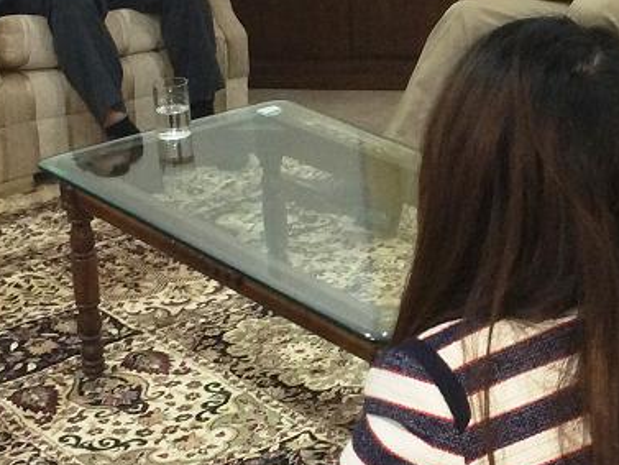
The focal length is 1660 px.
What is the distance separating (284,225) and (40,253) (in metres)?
1.10

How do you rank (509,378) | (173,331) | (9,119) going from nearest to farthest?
(509,378) < (173,331) < (9,119)

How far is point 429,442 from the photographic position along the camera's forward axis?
1.27 meters

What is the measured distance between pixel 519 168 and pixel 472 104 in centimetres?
7

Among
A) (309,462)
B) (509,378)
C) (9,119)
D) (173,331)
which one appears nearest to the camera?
(509,378)

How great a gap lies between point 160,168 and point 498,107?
6.44 ft

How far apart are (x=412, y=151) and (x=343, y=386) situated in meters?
0.52

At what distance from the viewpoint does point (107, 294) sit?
3579 millimetres

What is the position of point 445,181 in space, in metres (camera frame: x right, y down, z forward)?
(0.11, -0.04, 1.33)

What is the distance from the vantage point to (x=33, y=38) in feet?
13.7

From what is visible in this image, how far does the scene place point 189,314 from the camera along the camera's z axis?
11.3 feet

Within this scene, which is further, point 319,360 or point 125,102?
point 125,102

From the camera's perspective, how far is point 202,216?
2945 mm

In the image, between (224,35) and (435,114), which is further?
(224,35)

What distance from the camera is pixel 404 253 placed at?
2.74m

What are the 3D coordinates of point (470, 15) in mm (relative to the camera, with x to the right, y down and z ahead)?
(364, -492, 3746)

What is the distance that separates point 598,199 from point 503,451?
0.68 ft

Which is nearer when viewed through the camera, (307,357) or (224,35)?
(307,357)

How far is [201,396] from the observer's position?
3.08 m

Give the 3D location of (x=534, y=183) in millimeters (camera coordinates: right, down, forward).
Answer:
(174, -38, 1280)

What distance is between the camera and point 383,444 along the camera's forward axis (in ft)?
4.21

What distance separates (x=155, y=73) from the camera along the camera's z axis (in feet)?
14.2

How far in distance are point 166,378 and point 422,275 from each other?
6.07 feet
